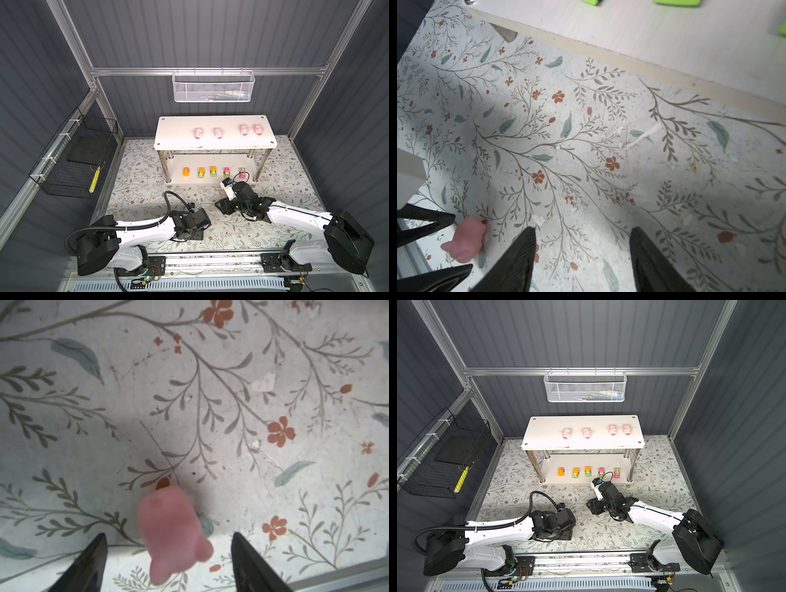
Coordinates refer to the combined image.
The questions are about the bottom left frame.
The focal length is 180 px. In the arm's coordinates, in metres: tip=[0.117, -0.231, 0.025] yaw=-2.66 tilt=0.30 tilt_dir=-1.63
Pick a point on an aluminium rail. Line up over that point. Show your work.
Aluminium rail: at (357, 575)
Where the gripper would land: (167, 545)
Error right in the image ≈ 0.163 m
Error up in the image ≈ -0.065 m
Image right, in the arm's axes = (cos(yaw), sin(yaw)) = (cos(-2.66), sin(-2.66)) = (-0.886, -0.463)
Image up, in the arm's axes = (-sin(yaw), cos(yaw)) = (0.463, -0.886)
Move = error right × image right + error up × image up = 0.163 × (-0.886, -0.463) + (-0.065) × (0.463, -0.886) = (-0.175, -0.018) m
Target = tip + move = (0.117, -0.231) + (-0.175, -0.018) = (-0.058, -0.249) m
Distance to move = √((-0.175)² + (-0.018)²) = 0.176 m
Lined up before the move (within 0.02 m)? 0.176 ≥ 0.02, so no
